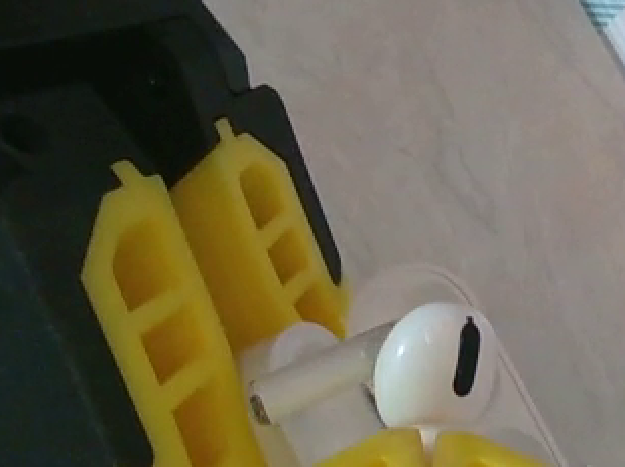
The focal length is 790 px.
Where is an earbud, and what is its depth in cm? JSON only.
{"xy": [436, 363], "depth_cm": 9.4}
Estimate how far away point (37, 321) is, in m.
0.089
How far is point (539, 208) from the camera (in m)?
0.591
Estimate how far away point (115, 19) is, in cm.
11.2
